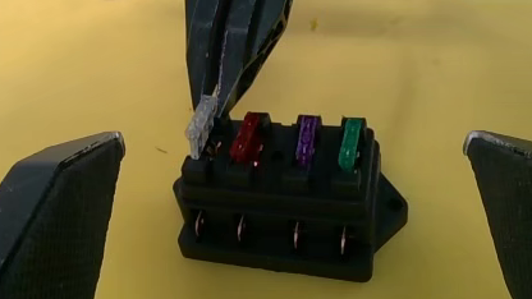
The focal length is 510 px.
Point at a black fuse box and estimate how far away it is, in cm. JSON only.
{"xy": [262, 208], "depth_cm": 15.9}
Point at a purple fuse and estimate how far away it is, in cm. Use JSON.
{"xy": [311, 123], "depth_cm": 16.1}
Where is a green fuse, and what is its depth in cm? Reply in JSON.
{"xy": [347, 157], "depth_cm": 15.1}
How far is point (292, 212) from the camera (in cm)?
15.6
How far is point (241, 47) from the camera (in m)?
0.167
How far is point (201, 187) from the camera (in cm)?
16.2
